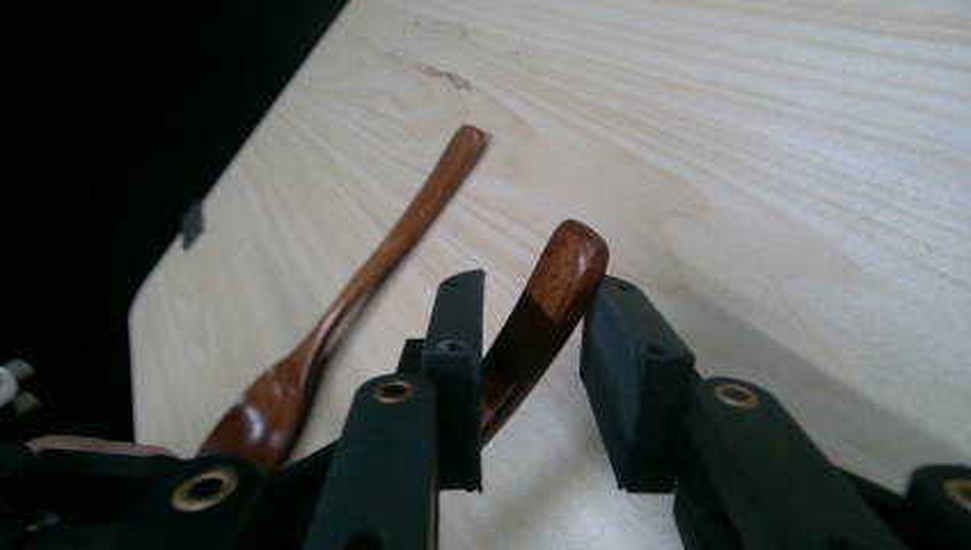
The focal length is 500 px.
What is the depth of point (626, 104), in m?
0.165
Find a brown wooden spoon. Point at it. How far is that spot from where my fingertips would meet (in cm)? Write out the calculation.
Where the fingertips would meet: at (524, 303), depth ≈ 11.2 cm
Brown wooden spoon: at (550, 308), depth ≈ 8.9 cm
Ahead = object depth - fingertip depth = 8.9 - 11.2 = -2.3 cm
Right of the fingertips ≈ 0.3 cm
Down from the fingertips ≈ -0.1 cm
Distance = √(ahead² + right² + down²) = √((-2.3)² + 0.3² + (-0.1)²) = 2.3 cm
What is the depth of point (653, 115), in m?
0.156
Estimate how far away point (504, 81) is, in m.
0.210
